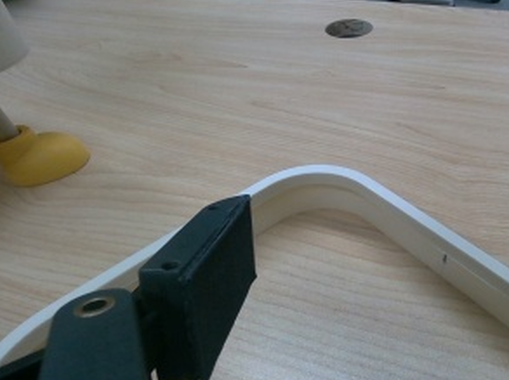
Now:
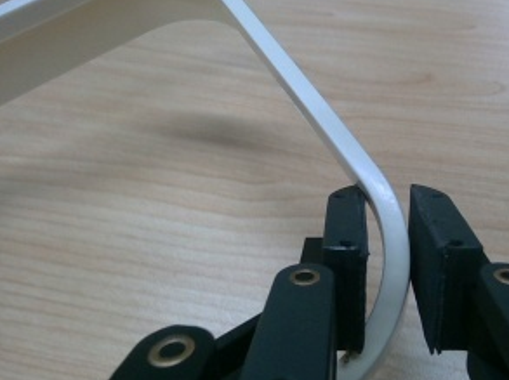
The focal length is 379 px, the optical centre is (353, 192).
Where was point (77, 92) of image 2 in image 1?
[230, 146]
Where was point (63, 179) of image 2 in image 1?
hidden
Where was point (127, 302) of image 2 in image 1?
[295, 335]
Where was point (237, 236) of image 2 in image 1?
[386, 283]
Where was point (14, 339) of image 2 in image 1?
hidden
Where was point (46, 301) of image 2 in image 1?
hidden
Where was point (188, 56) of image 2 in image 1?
[320, 119]
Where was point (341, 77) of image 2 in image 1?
[460, 144]
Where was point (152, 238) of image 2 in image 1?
[310, 278]
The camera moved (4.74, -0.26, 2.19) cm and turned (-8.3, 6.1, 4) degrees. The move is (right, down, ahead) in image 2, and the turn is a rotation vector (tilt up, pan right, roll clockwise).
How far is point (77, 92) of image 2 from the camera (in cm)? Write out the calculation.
In image 1: (230, 146)
Lens distortion: small
Without the rotation = (230, 146) rotated by (8.3, -6.1, -4) degrees = (174, 97)
Disparity in x = 174 − 77 = 97 px
Pixels from centre = 174 − 353 = -179 px
Depth = (focal length × move right − pixels from centre × move ahead) ÷ disparity = (379 × 4.74 − (-179) × 2.19) ÷ 97 = (1796.46 − (-392.01)) ÷ 97 = 2188.47 ÷ 97 = 22.6 cm
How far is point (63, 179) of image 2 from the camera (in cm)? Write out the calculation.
In image 1: hidden, so can't triangulate
Depth by eye ≈ 17.9 cm
